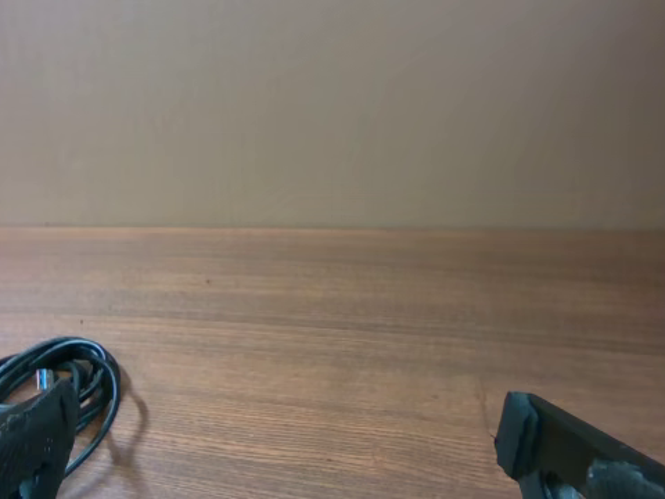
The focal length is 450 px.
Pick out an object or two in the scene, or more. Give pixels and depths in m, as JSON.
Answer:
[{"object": "plain beige wall", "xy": [298, 112], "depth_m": 0.575}]

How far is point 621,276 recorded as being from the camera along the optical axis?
496 millimetres

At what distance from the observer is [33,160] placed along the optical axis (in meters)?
0.636

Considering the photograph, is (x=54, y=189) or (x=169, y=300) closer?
(x=169, y=300)

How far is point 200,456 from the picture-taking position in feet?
0.979

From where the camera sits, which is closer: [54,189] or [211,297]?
[211,297]

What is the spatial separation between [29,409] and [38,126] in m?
0.686

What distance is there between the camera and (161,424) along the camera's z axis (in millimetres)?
323

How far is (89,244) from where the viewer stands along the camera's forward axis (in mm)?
614

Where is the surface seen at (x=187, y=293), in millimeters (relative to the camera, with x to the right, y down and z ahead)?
(-162, 49, 490)

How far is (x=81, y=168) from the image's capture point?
0.636 meters

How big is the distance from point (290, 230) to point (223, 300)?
184 mm

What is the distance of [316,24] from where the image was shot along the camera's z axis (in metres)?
0.529

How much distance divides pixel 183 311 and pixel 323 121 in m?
0.296

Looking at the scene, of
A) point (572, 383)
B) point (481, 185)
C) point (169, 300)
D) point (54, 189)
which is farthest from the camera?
point (54, 189)

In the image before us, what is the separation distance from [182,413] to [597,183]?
1.798ft

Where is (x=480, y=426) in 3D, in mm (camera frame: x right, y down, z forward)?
(102, 123, 322)

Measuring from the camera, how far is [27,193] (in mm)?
662
